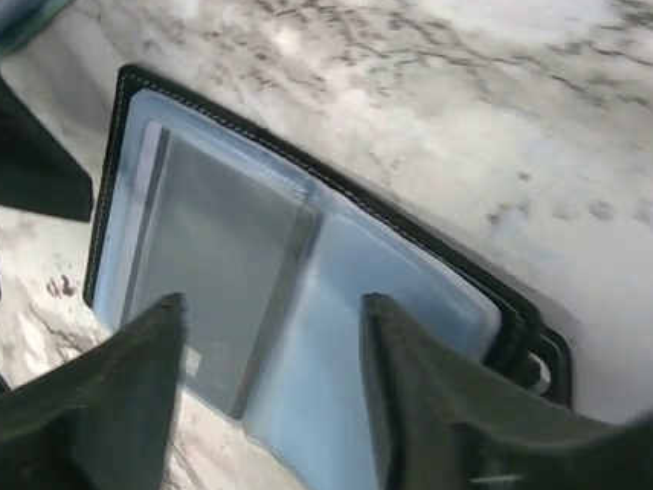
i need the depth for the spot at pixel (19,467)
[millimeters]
61 mm
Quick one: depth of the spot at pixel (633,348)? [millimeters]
145 mm
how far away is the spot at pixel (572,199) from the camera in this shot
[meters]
0.144 m
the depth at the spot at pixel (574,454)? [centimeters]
4.4 cm
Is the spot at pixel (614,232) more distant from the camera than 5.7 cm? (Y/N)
Y
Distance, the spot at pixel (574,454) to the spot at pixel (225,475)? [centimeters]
21.4 cm
